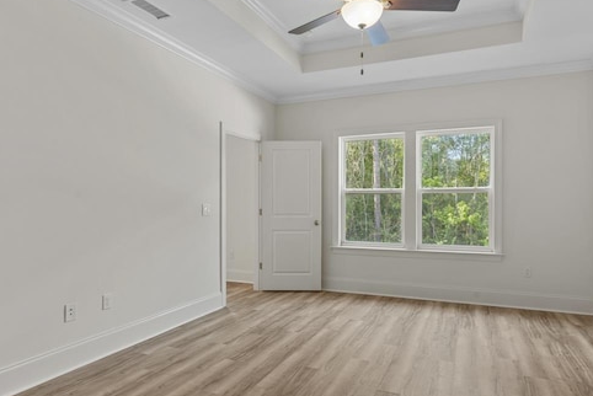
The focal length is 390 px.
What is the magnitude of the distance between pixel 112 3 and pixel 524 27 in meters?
3.54

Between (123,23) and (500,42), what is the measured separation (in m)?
3.46

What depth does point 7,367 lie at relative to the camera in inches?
101

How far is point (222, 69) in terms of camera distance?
453 centimetres

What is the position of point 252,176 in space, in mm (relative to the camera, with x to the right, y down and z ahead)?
(-660, -329, 6124)

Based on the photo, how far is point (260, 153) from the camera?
5.44 metres

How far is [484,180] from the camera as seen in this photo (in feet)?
15.2

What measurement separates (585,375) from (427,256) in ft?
7.57

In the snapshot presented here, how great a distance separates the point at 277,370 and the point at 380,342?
3.33 feet

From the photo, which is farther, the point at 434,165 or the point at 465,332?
the point at 434,165

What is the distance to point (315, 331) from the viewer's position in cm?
367

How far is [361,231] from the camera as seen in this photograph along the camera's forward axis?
536cm

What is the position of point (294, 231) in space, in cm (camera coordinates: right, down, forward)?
(-1, 47, 538)

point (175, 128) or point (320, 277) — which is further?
point (320, 277)

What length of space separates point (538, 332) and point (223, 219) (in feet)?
11.3

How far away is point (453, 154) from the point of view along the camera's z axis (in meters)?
4.81

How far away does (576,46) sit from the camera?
3712mm

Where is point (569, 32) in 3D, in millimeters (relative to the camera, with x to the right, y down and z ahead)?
(2496, -1512, 3436)

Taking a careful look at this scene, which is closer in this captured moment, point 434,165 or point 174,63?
point 174,63

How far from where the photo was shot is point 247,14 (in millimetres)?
3611

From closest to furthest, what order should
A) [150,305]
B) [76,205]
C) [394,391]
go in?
1. [394,391]
2. [76,205]
3. [150,305]

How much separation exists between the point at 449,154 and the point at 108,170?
149 inches

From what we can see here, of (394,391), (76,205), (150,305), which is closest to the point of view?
(394,391)
